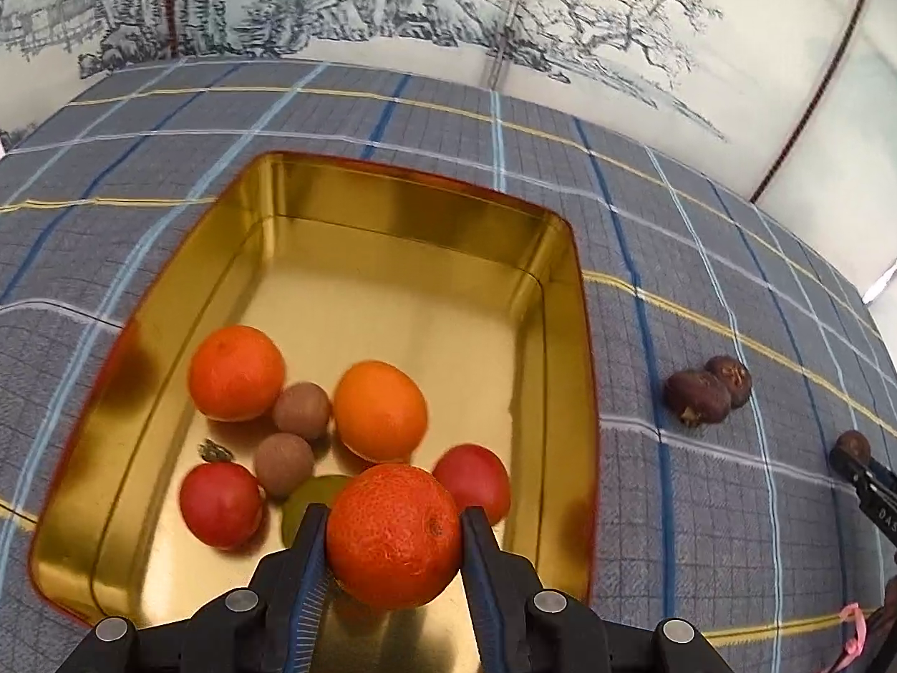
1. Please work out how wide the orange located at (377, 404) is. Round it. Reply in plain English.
The true width of the orange located at (377, 404) is 0.04 m.
